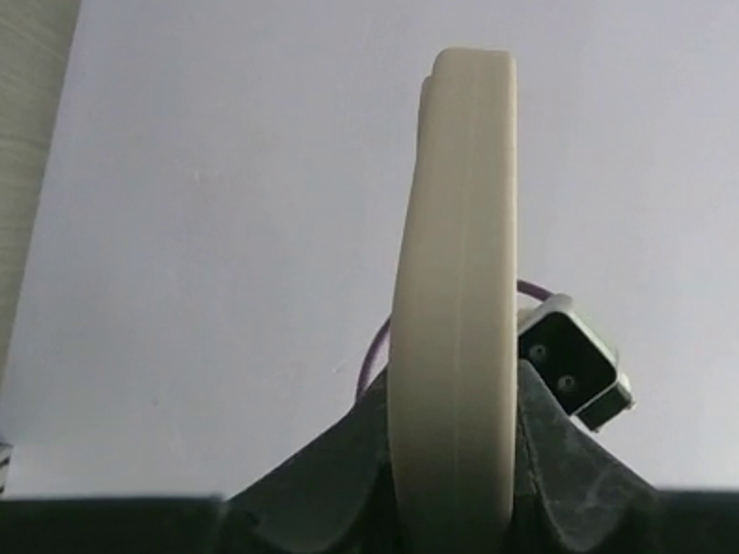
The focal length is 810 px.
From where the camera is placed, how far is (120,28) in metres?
0.820

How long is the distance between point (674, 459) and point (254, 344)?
48.1 centimetres

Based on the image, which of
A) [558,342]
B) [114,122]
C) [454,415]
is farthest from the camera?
[114,122]

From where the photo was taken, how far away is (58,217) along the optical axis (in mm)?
827

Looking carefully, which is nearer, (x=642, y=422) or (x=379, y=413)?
(x=379, y=413)

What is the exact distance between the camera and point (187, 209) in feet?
2.739

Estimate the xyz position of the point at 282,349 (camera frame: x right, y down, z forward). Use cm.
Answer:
(-8.6, 7.5, 84.9)

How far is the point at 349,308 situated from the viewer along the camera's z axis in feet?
2.786

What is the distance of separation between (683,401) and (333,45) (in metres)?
0.544

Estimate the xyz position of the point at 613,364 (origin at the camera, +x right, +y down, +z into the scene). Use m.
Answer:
(0.103, 0.037, 0.330)

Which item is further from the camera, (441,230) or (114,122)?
(114,122)

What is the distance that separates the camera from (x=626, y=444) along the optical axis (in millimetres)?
873

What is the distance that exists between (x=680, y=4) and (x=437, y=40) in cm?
27.4

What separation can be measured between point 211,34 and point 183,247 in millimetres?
214

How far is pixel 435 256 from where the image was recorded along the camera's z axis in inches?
3.53

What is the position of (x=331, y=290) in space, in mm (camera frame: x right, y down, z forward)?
(-36, 14, 847)

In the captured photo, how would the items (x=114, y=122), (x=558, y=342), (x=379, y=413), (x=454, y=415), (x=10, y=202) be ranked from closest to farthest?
(x=454, y=415) < (x=379, y=413) < (x=558, y=342) < (x=10, y=202) < (x=114, y=122)

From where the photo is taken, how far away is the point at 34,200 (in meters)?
0.789

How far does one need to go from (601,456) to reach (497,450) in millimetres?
19

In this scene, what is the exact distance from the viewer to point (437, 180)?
0.096 meters

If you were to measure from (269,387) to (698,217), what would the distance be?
50.2cm

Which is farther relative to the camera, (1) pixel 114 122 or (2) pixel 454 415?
(1) pixel 114 122

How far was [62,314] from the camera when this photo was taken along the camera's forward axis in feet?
2.737
